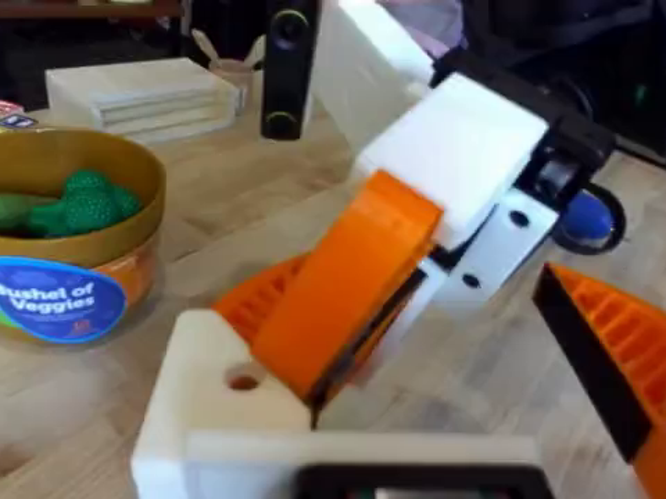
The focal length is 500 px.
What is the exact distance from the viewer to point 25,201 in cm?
31.8

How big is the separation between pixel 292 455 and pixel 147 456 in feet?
0.085

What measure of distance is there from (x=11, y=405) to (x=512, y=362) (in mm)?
354

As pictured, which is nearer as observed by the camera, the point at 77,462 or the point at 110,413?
the point at 77,462

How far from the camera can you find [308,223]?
0.508 meters

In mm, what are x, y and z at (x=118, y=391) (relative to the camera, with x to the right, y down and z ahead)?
(-135, 90, 311)

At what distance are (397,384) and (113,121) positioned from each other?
40.9 centimetres

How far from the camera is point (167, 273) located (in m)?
0.407

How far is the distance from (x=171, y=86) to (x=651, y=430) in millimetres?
592

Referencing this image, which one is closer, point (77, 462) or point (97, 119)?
point (77, 462)

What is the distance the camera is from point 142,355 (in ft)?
1.104

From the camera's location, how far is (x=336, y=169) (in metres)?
0.616

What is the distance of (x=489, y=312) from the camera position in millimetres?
453

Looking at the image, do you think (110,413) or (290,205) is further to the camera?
(290,205)

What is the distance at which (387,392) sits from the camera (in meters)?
0.357

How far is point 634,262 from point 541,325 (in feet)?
0.666

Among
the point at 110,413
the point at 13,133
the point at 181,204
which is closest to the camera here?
the point at 110,413

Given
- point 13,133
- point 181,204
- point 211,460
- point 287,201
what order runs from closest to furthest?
1. point 211,460
2. point 13,133
3. point 181,204
4. point 287,201

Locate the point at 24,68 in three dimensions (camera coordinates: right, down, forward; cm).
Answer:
(-149.1, -87.5, 237.4)

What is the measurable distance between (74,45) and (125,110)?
2699 mm

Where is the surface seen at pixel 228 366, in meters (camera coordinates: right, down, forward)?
(-0.022, 0.024, 0.103)

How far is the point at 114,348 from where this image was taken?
337 millimetres

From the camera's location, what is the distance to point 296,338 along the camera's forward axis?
11.2 cm
